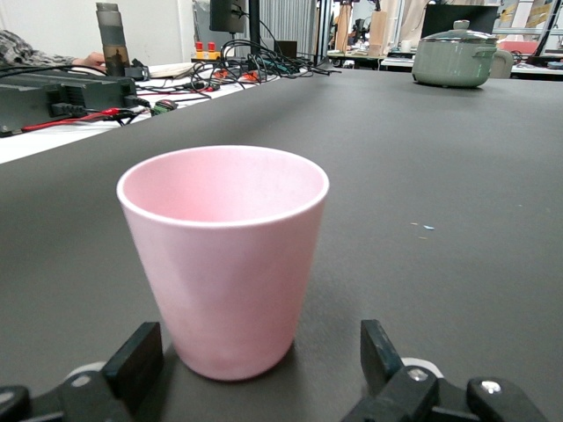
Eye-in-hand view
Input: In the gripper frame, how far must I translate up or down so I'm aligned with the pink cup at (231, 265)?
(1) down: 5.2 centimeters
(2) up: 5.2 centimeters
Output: 2
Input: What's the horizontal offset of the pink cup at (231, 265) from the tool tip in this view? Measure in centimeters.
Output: Left: 0.5 centimeters.
